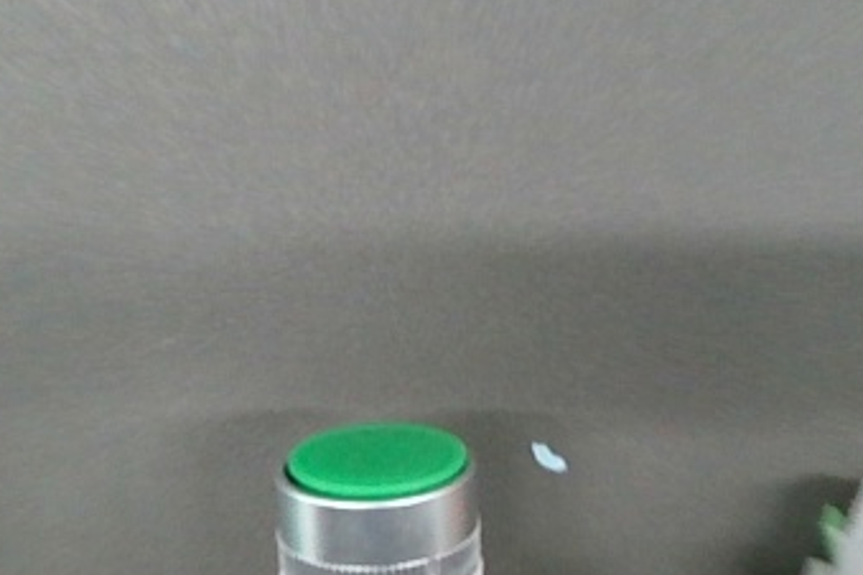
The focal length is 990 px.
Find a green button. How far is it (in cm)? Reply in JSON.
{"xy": [375, 461], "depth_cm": 14.1}
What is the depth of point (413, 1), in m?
0.15
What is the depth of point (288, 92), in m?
0.15
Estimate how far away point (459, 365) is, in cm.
16.7
